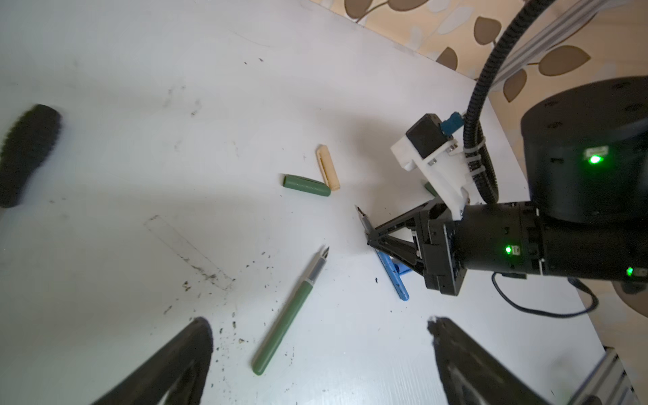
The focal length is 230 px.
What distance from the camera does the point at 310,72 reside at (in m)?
0.346

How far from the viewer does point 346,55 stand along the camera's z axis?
1.343 ft

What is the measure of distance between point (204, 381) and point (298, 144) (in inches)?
9.47

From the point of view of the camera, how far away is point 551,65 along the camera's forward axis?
0.622 meters

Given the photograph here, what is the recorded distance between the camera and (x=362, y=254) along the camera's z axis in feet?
0.914

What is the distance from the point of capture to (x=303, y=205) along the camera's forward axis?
26.3 cm

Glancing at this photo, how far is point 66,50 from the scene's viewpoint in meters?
0.202

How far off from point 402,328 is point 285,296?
0.151 m

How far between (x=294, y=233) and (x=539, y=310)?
1.645 feet

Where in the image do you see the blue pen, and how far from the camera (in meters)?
(395, 277), 0.281 meters

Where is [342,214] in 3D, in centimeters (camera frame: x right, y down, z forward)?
(2.3, 1.5, 28.4)

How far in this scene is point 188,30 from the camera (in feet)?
0.881

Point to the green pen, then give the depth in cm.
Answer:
[291, 312], 20.9 cm

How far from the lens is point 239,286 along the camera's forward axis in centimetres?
20.3

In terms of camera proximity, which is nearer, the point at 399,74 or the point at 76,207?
the point at 76,207

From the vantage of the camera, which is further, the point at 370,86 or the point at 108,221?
the point at 370,86

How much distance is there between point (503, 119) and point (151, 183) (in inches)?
36.29

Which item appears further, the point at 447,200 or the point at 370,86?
the point at 370,86

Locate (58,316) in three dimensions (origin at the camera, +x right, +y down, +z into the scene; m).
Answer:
(-0.174, 0.070, 0.148)
